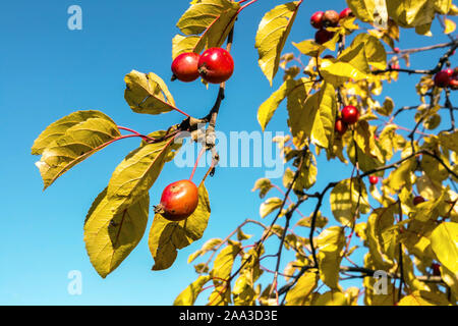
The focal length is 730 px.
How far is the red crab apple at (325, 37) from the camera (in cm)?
79.2
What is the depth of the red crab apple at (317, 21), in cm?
81.8
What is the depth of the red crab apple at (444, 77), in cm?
91.2
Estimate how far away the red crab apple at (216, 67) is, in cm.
41.8
